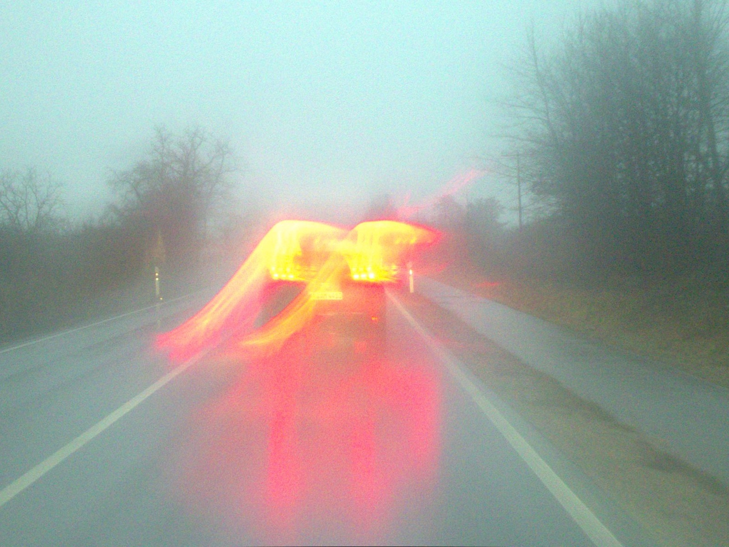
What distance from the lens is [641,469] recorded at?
12.0m

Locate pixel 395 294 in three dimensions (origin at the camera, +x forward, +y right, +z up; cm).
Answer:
(2083, 41, -28)

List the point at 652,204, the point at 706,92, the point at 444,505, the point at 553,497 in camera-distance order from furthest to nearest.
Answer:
the point at 652,204
the point at 706,92
the point at 553,497
the point at 444,505

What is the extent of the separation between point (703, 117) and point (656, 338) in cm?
2391

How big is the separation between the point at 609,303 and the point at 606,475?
25525mm

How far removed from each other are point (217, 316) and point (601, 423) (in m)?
7.46

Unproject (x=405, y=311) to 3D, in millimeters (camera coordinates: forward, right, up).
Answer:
(20758, 549, -494)

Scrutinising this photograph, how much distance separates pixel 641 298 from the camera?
119 feet

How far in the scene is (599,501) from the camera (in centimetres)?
909

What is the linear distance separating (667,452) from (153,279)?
39.9m

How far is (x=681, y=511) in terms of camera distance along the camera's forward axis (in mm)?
9860

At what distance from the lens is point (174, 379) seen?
17788 millimetres

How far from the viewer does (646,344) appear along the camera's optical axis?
2857 centimetres

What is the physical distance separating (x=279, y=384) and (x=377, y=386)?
131 centimetres

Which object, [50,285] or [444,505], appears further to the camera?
[50,285]

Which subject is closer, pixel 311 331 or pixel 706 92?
pixel 311 331

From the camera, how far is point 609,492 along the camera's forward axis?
1022 cm

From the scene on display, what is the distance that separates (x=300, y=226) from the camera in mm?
20816

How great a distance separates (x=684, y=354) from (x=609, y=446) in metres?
12.4

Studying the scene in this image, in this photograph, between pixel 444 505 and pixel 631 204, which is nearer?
pixel 444 505

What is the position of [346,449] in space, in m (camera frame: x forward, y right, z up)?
(20.70, -0.24, -2.32)

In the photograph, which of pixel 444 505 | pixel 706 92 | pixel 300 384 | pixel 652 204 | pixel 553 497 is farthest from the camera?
pixel 652 204

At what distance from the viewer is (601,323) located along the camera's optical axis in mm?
33613
